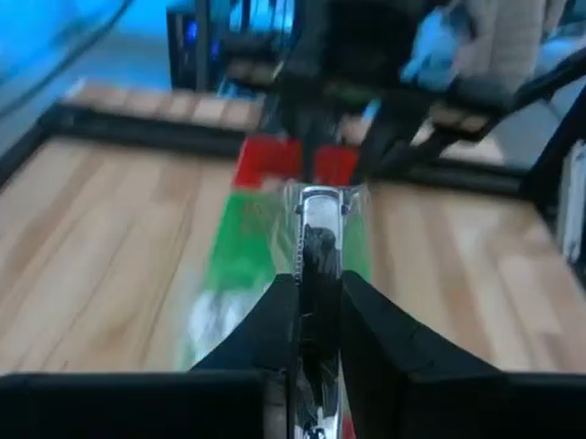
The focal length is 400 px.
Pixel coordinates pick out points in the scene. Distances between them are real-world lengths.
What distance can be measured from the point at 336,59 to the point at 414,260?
0.306 meters

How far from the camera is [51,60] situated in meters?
2.563

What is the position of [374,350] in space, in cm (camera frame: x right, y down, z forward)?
(1.5, 2.4, 7.2)

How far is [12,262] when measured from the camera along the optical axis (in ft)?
1.317

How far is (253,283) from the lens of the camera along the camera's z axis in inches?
13.68

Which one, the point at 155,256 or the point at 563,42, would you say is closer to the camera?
the point at 155,256

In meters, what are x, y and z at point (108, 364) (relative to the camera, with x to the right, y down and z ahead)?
(-0.161, 0.126, 0.338)

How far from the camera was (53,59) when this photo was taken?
2580mm

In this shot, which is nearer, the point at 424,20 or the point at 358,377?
the point at 358,377

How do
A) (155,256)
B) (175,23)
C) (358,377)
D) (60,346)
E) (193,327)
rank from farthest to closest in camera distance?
1. (175,23)
2. (155,256)
3. (60,346)
4. (193,327)
5. (358,377)

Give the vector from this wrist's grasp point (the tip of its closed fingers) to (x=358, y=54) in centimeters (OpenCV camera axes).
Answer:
(3.1, -11.9, 12.7)

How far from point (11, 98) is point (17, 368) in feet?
7.956

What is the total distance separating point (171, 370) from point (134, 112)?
43.8 centimetres

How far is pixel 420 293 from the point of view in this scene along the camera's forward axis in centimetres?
44.2

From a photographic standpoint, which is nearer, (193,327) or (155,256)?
(193,327)

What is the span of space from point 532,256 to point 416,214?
0.504 feet

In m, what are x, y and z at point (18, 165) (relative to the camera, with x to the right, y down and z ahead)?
(-0.361, -0.072, 0.510)

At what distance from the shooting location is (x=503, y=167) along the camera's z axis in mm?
621

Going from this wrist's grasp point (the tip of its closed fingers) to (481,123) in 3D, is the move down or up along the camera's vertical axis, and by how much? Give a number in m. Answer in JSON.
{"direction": "up", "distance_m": 0.080}

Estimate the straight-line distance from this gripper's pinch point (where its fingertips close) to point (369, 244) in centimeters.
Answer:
39.1

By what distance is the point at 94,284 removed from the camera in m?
0.396

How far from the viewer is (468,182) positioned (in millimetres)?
592

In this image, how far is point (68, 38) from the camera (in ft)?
9.302

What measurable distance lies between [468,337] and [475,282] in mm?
82

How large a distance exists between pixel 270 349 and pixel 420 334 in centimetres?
2.7

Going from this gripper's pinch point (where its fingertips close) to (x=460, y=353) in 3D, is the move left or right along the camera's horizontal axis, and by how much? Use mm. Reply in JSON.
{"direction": "right", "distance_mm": 19}

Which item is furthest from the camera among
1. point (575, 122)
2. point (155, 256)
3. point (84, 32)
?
point (84, 32)
